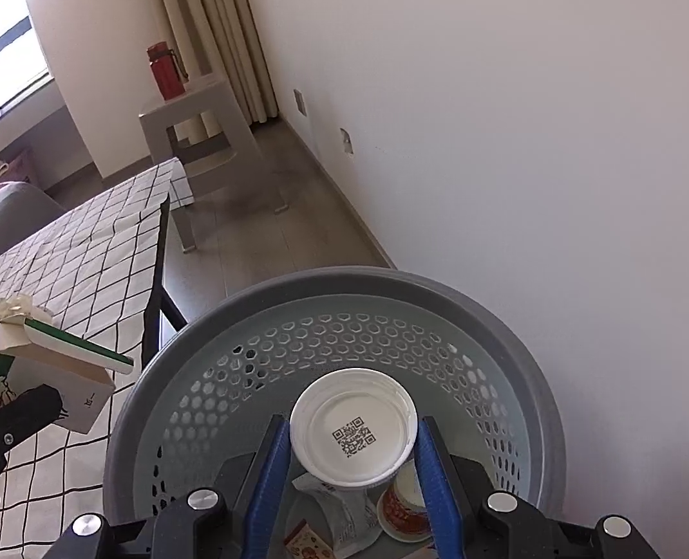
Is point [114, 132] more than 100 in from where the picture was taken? No
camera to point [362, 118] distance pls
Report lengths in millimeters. Roughly 713 mm.
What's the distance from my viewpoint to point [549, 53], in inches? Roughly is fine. Its depth is about 9 in.
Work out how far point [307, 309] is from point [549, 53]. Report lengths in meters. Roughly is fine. Around 0.27 m, point to point.
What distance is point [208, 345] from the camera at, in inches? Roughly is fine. It's roughly 11 in from the lens.
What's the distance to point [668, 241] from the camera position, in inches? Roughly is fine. 8 in.
